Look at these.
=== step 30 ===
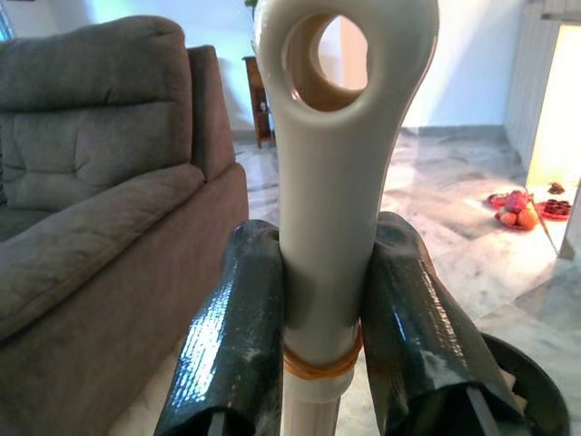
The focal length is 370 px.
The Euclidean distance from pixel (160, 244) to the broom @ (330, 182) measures 0.89 metres.
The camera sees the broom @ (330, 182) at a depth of 0.07 metres.
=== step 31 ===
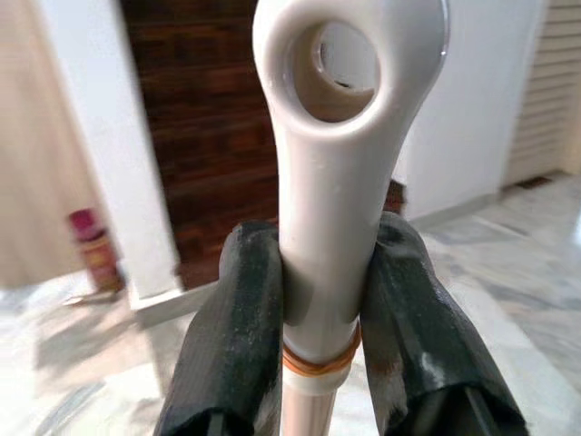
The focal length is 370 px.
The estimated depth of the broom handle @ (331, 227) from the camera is 0.07 metres.
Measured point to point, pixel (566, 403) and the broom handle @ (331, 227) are 1.11 metres apart.
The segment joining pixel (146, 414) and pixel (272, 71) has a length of 1.05 metres.
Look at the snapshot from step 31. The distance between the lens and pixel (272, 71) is 0.06 metres.
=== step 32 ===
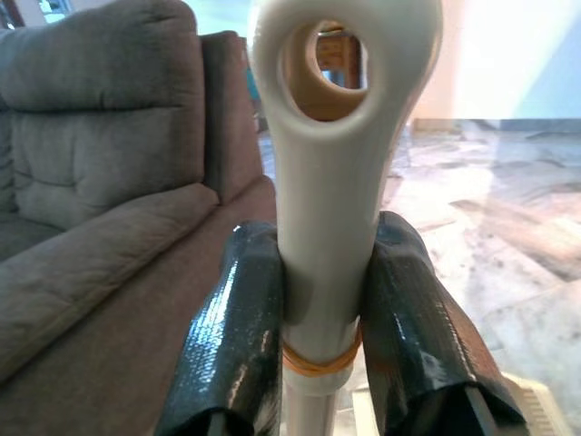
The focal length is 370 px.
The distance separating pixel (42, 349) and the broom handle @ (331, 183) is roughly 0.64 metres.
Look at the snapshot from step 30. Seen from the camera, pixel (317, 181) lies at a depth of 0.07 metres.
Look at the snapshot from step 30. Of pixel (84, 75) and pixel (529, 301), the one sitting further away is pixel (529, 301).
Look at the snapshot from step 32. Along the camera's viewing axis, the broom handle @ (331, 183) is 0.06 metres out.
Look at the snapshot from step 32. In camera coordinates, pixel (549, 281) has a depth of 1.17 metres.
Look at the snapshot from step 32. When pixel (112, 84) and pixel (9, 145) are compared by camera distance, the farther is pixel (9, 145).
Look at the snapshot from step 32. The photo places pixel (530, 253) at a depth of 1.29 metres.
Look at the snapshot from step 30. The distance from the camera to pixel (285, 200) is 0.08 metres.
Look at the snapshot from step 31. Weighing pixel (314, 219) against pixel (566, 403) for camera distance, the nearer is pixel (314, 219).
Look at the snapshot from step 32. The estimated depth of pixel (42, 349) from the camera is 0.54 metres.
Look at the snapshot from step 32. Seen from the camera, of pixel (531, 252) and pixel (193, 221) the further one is pixel (531, 252).
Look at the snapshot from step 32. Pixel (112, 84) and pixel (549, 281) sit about 1.35 metres from each other.
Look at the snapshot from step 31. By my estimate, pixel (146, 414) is 0.90 metres from the camera.
